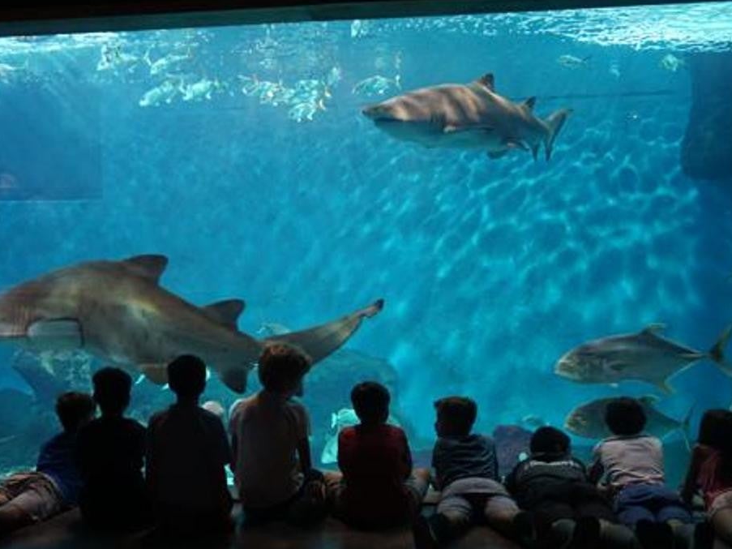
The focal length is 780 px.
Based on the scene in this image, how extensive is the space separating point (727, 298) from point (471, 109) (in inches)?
610

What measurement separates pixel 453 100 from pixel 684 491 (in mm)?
3006

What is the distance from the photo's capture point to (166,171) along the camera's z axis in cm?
3166

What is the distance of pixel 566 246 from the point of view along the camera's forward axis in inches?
796

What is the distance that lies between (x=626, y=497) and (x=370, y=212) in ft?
76.7

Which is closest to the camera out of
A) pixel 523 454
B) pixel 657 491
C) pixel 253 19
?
pixel 657 491

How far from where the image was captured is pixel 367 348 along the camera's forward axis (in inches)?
971

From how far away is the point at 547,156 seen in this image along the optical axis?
20.2 ft

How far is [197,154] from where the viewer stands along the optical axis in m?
30.0

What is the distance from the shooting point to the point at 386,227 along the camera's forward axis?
25.7 meters

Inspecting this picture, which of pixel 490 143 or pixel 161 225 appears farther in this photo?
pixel 161 225

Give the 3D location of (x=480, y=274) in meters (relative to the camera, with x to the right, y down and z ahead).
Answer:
(3.22, 0.00, 22.04)

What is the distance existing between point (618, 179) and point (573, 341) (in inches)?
183

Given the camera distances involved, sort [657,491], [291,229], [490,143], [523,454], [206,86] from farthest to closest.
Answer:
[291,229]
[206,86]
[523,454]
[490,143]
[657,491]

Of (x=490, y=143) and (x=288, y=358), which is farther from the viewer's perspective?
(x=490, y=143)

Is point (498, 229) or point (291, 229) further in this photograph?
point (291, 229)

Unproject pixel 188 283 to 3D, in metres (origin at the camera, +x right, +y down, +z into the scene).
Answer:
(-7.03, 0.35, 30.41)

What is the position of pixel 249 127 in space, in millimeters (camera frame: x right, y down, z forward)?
(-4442, -5581, 29332)

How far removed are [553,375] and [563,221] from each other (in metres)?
4.09

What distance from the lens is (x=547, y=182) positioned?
2145 cm

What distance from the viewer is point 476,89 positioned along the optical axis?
5.64 metres

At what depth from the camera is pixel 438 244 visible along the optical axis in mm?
23546

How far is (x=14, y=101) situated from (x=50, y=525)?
1017 inches
